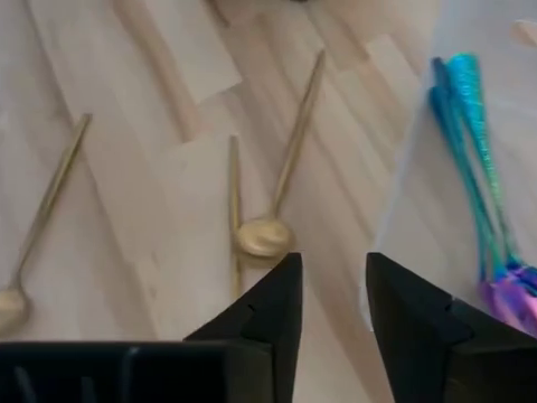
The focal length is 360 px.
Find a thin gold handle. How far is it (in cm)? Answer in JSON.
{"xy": [69, 152], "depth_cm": 27.9}
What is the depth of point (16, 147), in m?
0.284
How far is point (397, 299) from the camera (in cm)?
8.3
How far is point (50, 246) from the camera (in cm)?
26.3
